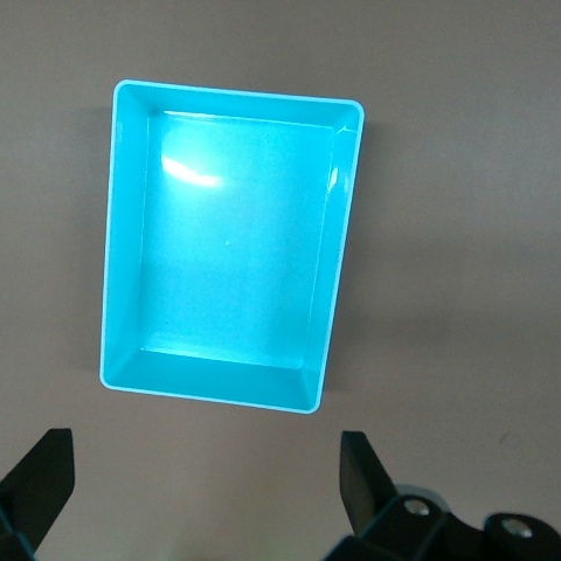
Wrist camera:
- forward distance from the fingertips along the gripper's pointing direction to the blue container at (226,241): 40.0 centimeters
- the blue container vertical misalignment, end effector frame: 8.2 centimeters up
